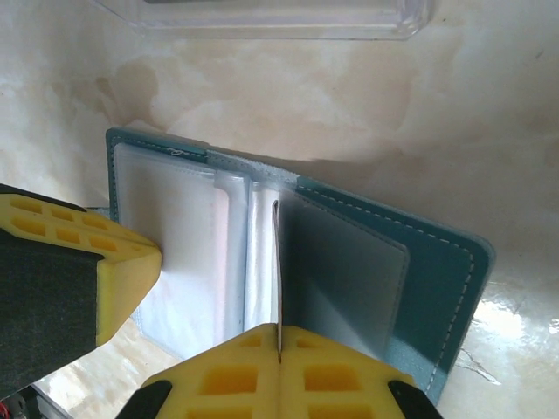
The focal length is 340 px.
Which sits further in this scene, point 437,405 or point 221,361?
point 437,405

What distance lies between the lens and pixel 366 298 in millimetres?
113

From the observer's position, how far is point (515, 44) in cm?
7.9

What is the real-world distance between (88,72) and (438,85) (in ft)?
0.487

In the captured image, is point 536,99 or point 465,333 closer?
point 536,99

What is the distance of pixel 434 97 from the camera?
90 mm

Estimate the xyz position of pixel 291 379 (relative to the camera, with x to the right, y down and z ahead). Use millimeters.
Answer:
(2, 31, 64)

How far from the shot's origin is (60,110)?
0.573 ft

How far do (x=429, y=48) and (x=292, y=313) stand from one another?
97mm

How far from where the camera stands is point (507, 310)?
0.097 metres

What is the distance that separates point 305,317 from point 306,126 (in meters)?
0.069

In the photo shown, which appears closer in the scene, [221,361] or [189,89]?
[221,361]

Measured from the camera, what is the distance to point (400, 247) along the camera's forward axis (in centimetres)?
10.4

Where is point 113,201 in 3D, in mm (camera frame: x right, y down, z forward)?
(-80, -6, 165)

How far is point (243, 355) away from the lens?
73mm

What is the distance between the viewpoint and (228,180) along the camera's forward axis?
12.3cm

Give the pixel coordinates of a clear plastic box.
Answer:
(279,21)
